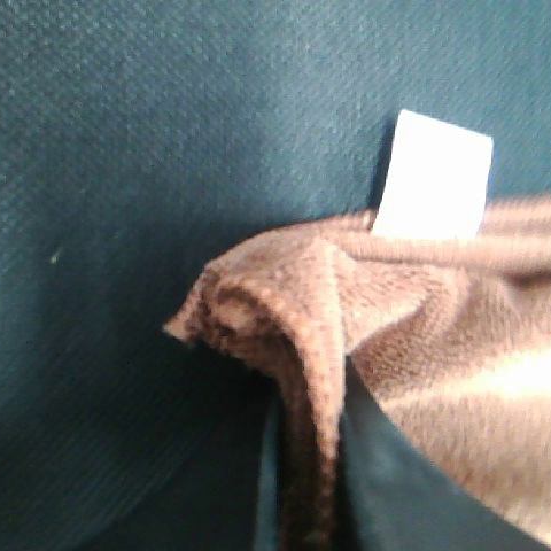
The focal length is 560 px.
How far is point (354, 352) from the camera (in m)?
0.117
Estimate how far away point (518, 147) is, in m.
0.136
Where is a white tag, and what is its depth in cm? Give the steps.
Position in the image: (432, 176)
Edges: (424, 237), (449, 123)
Apparent size = √((449 - 424)² + (237 - 123)²) = 117 px
Real size ≈ 2.7 cm
Depth = focal length × real size / apparent size = 560 × 2.7 / 117 = 12.9 cm
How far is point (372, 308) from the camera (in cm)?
11.6
